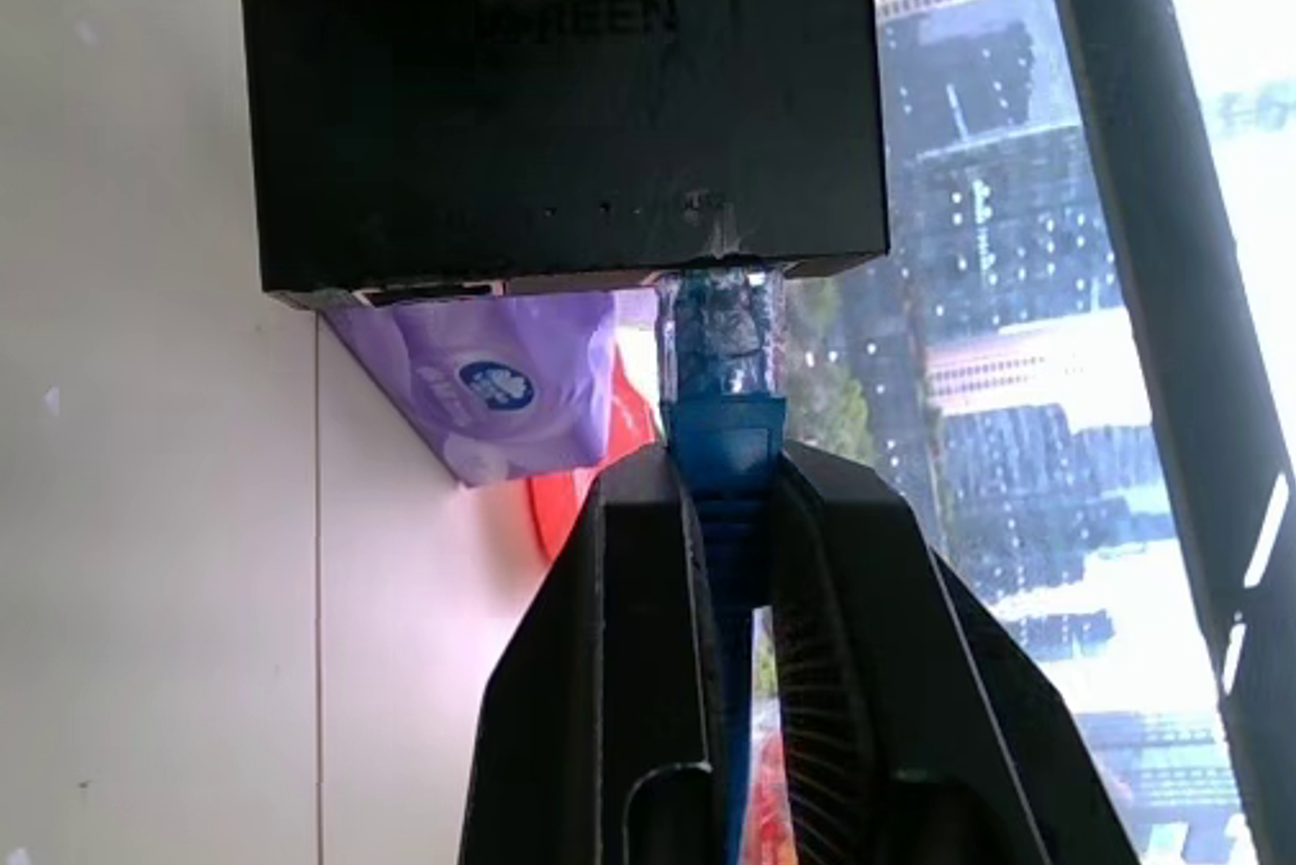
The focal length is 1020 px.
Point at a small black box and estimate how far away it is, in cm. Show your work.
Position in the image: (640, 116)
Edges: (248, 53), (873, 14)
Span in pixels = sqrt((873 - 248)**2 + (53 - 14)**2) = 626 px
Real span ~ 5.3 cm
Distance = focal length * real span / span in pixels = 1020 * 5.3 / 626 = 8.6 cm
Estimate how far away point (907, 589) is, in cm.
7.0
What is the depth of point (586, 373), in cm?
36.7
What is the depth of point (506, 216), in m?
0.084
